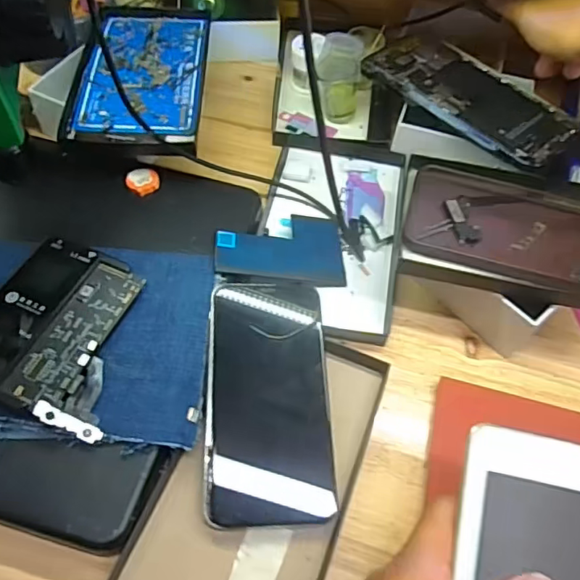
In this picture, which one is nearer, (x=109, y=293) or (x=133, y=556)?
(x=133, y=556)

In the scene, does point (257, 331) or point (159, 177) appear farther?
point (159, 177)

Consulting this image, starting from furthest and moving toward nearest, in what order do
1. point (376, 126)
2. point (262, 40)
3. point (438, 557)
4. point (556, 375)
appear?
1. point (262, 40)
2. point (376, 126)
3. point (556, 375)
4. point (438, 557)

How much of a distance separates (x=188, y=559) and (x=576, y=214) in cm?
32.5

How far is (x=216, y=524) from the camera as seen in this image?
0.957 feet

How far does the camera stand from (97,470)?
0.948ft

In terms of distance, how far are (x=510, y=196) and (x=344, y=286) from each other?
5.23 inches

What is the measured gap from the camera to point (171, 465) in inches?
11.96

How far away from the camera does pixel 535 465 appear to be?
0.253 metres

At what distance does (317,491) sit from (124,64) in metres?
0.344

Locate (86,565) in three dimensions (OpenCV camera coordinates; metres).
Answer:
(-0.106, 0.143, 0.285)

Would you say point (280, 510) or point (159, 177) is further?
point (159, 177)

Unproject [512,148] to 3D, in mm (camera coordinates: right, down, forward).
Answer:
(162, -103, 385)

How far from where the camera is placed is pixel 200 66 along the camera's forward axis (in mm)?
425

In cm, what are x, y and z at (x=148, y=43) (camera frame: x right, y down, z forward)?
(-11.7, -20.5, 43.4)

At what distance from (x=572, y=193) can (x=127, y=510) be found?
35.3 cm

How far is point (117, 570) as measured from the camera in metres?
0.276

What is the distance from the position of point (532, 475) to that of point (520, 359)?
0.127 metres

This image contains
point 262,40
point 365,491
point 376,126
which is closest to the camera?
point 365,491

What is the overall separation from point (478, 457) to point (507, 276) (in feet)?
0.445

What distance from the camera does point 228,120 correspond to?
470mm

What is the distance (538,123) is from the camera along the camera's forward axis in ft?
1.305

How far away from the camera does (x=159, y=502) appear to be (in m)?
0.301
